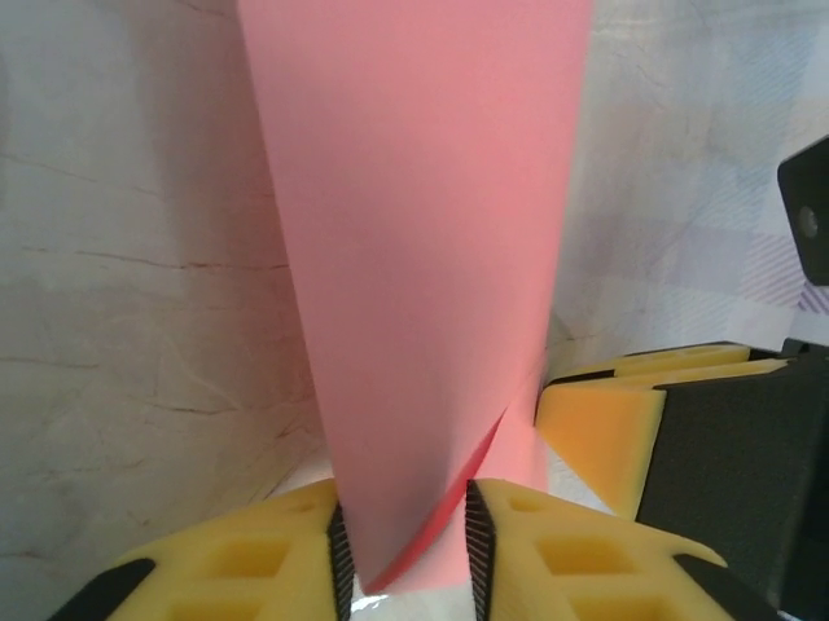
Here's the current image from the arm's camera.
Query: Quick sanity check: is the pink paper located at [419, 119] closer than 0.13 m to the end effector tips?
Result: yes
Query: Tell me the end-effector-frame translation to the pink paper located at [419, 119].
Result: 0.001 m right, 0.064 m up and 0.024 m forward
